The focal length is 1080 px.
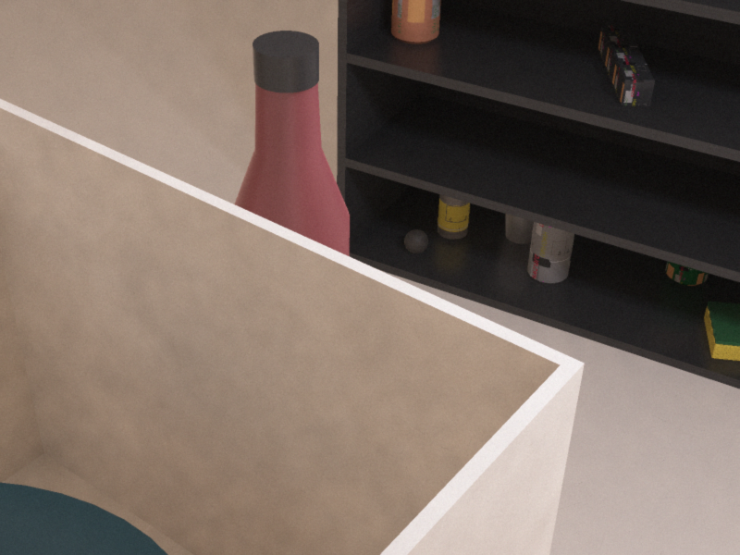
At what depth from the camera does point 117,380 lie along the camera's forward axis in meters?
0.503

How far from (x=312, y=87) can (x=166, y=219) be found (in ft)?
0.359

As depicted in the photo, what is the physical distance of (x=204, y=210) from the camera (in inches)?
15.76

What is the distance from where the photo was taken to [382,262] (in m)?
1.783

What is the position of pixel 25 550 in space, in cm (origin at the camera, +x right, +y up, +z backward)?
(-14.0, -11.1, -43.8)

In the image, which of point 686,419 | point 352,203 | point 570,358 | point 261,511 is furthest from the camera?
point 352,203

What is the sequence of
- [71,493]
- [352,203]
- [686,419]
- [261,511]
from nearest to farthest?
[261,511] < [71,493] < [686,419] < [352,203]

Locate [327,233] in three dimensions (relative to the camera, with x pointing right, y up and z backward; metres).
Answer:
(-0.020, 0.021, -0.522)

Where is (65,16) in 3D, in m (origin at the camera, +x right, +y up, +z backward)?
(-0.739, 0.634, -2.622)

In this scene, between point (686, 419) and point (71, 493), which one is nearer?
point (71, 493)

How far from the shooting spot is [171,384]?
47.4 cm

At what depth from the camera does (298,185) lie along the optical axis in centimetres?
50.9

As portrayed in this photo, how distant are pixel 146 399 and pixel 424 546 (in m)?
0.248

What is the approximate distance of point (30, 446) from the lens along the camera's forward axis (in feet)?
1.906

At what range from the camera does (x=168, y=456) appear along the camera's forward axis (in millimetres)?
506

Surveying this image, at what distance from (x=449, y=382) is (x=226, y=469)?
15.6 cm

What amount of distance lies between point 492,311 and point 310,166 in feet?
4.008

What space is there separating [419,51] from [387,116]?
205 mm

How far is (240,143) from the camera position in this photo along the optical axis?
2.127 m

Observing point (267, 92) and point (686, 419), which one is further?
point (686, 419)

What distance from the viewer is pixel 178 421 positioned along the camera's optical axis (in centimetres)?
48.5

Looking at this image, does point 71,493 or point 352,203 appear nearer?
point 71,493

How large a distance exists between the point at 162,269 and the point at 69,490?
0.631ft
